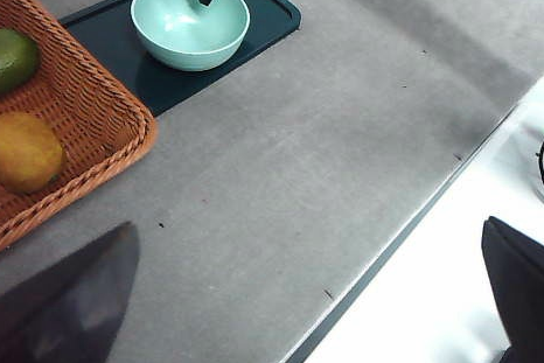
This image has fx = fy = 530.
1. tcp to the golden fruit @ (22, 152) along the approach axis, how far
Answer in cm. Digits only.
28.3
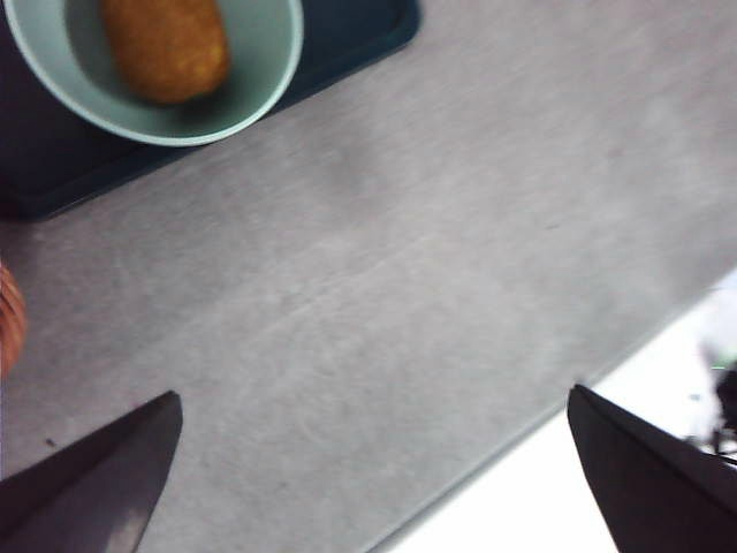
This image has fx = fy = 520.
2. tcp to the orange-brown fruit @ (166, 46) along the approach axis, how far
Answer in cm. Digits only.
16.1
